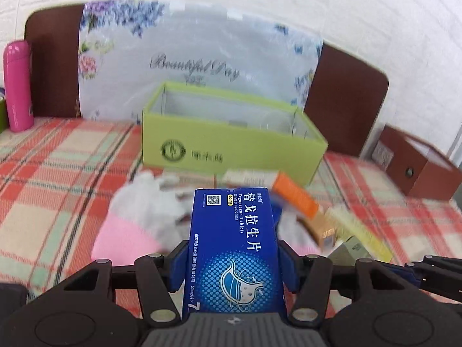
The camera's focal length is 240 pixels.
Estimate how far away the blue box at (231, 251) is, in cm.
12.9
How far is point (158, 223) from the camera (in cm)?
23.4
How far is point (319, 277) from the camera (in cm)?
8.2
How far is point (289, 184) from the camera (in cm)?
22.5
